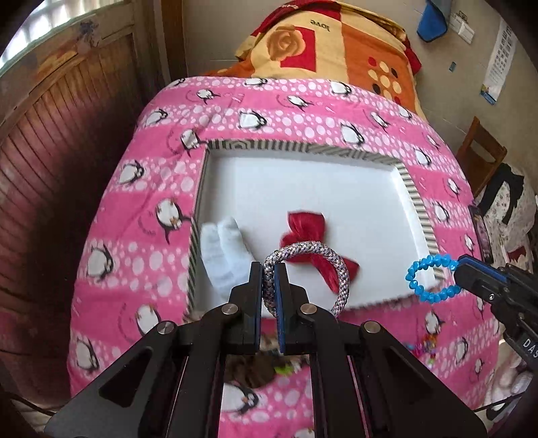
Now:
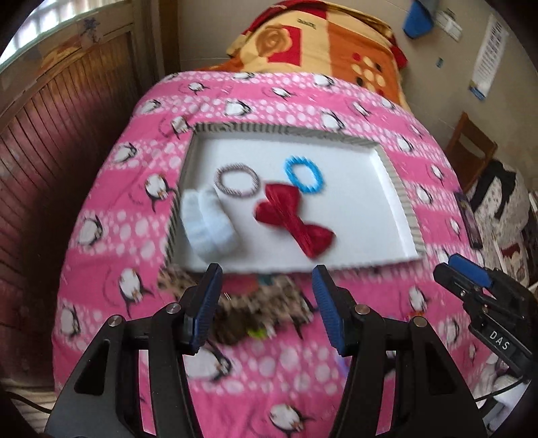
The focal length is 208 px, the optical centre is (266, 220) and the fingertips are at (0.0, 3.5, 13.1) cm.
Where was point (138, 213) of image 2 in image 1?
[150, 245]
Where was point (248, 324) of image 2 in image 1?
[275, 364]
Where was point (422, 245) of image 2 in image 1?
[441, 271]
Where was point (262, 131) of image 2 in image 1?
[281, 149]
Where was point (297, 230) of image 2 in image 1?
[323, 266]
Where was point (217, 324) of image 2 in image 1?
[248, 368]
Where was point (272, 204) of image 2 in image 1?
[297, 236]
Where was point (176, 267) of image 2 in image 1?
[200, 313]
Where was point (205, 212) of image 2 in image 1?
[226, 250]
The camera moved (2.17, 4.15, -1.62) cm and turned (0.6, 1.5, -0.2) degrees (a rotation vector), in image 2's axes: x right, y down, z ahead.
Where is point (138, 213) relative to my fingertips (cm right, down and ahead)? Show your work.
Same point in image 1: (150, 245)
Lens distortion: too large to triangulate
Estimated depth ≈ 23.8 cm
Right of the camera ≈ -17.0 cm
Down from the camera ≈ -0.9 cm
Offset = (right, down, depth) − fingertips = (-17.0, -0.9, 23.8) − (0.0, 3.5, 13.1) = (-17.0, -4.4, 10.7) cm
Would the fingertips close on that exact spot? no
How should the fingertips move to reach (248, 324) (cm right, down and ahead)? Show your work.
Same point in image 1: (275, 364)
Lens distortion: too large to triangulate
Estimated depth ≈ 19.2 cm
Right of the camera ≈ -1.8 cm
Down from the camera ≈ 10.5 cm
Offset = (right, down, depth) − fingertips = (-1.8, 10.5, 19.2) − (0.0, 3.5, 13.1) = (-1.8, 7.0, 6.1) cm
Would the fingertips close on that exact spot? no
